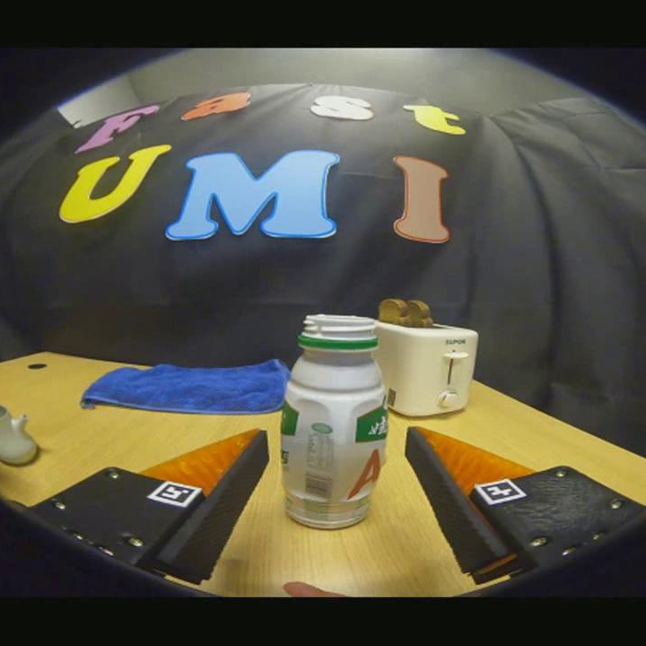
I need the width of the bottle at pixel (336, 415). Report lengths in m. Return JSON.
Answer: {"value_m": 0.060}
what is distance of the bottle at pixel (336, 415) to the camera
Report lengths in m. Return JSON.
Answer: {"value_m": 0.135}
